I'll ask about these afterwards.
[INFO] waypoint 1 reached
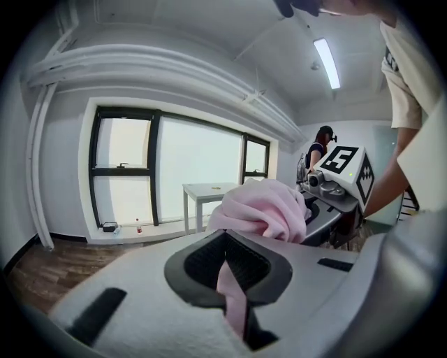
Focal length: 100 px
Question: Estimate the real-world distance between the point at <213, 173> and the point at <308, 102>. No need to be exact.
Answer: 3.7 m.

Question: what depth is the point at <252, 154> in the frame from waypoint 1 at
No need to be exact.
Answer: 2.4 m.

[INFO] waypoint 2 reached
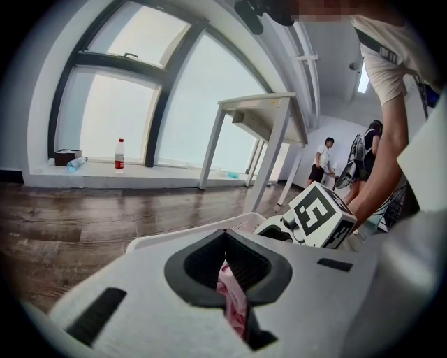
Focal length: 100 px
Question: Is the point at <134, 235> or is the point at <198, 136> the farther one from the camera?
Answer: The point at <198, 136>.

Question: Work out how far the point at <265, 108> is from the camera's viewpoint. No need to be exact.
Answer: 0.5 m.

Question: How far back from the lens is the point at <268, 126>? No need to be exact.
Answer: 0.9 m.

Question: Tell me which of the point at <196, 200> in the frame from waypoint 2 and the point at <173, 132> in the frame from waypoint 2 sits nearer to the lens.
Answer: The point at <196, 200> in the frame from waypoint 2.

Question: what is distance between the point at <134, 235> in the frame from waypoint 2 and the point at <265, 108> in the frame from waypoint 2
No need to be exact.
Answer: 0.9 m.

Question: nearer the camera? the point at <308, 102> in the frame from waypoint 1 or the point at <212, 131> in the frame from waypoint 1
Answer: The point at <212, 131> in the frame from waypoint 1.

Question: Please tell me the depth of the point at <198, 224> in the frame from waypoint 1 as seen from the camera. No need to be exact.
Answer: 0.9 m.

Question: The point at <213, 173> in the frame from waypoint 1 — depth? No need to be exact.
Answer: 1.9 m.

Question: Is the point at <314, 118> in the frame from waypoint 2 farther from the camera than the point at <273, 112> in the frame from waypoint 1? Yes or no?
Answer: Yes.

